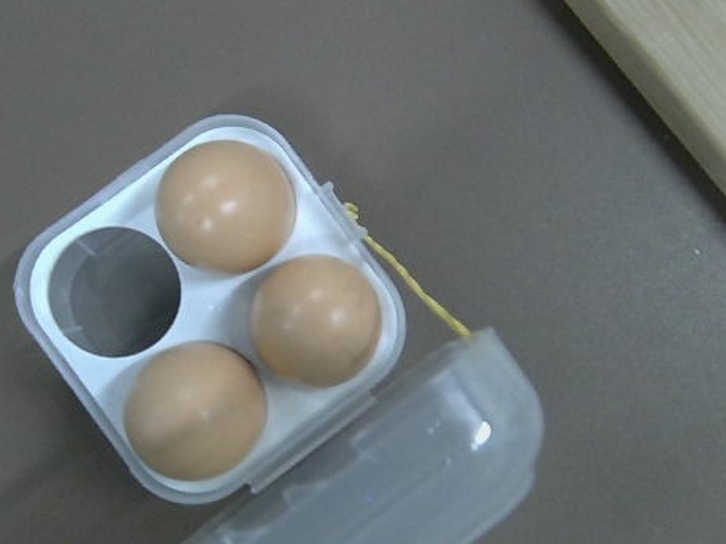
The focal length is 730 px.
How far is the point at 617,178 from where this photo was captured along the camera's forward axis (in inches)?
11.03

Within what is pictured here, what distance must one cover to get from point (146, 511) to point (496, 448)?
0.555 feet

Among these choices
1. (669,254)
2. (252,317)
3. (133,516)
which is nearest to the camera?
(252,317)

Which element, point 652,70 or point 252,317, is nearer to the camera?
point 252,317

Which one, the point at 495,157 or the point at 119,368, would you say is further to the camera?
the point at 495,157

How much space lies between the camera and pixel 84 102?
272 mm

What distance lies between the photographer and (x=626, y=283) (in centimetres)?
27.7

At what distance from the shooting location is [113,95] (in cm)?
27.3

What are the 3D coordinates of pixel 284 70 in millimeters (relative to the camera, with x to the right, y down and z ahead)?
(-29, -75, 278)

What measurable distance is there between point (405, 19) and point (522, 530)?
19.5cm

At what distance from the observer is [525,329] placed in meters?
0.273

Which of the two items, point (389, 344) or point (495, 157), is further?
point (495, 157)

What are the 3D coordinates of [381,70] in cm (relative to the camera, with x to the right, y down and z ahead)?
(0.7, -7.5, 28.0)

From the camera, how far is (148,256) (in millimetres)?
266

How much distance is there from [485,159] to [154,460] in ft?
0.524

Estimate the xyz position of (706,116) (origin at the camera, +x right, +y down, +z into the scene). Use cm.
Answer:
(12.2, -5.5, 26.7)

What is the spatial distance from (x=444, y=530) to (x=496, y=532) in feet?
0.471

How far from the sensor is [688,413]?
0.273 metres

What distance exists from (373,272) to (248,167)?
5.1 cm

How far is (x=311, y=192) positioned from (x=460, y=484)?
132 millimetres

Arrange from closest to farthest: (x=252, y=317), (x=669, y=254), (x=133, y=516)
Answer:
(x=252, y=317) → (x=133, y=516) → (x=669, y=254)

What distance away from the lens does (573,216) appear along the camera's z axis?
0.278 metres

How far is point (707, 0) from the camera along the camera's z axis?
27.1cm
